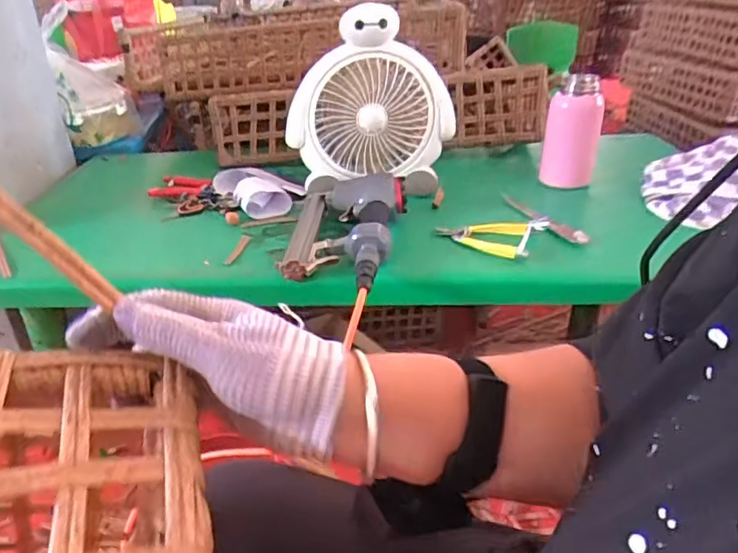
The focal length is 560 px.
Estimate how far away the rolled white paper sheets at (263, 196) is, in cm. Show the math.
Edges: (214, 176), (291, 208)
Real size ≈ 14.0 cm
Apparent size = √((291 - 214)² + (208 - 176)²) = 83 px
Depth = focal length · real size / apparent size = 560 · 14.0 / 83 = 94.5 cm
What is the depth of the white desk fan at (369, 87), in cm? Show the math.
Edges: (367, 2), (367, 175)
Real size ≈ 26.3 cm
Apparent size = 175 - 2 = 173 px
Depth = focal length · real size / apparent size = 560 · 26.3 / 173 = 85.1 cm
